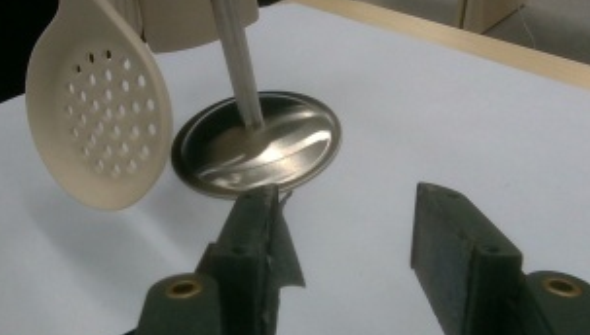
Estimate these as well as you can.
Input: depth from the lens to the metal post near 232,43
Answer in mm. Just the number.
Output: 306
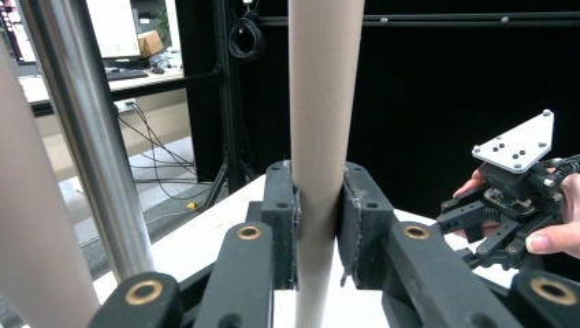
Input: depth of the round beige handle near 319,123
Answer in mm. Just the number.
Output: 76
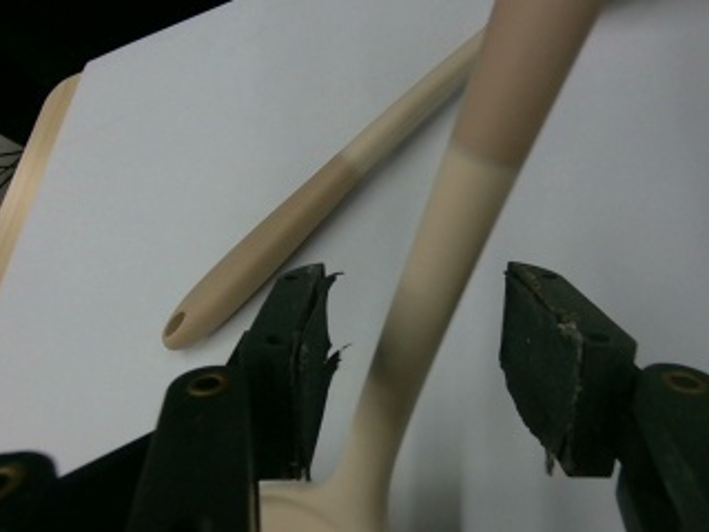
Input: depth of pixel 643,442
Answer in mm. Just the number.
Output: 62
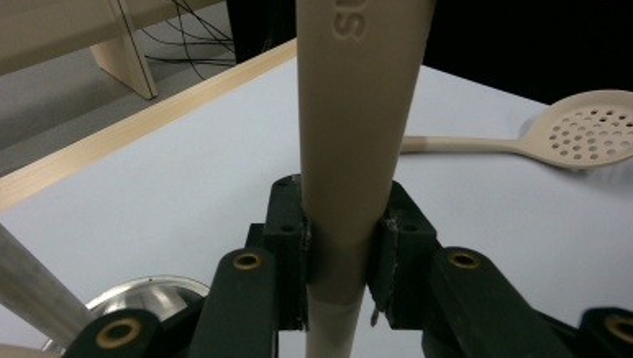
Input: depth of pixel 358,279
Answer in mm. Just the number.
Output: 97
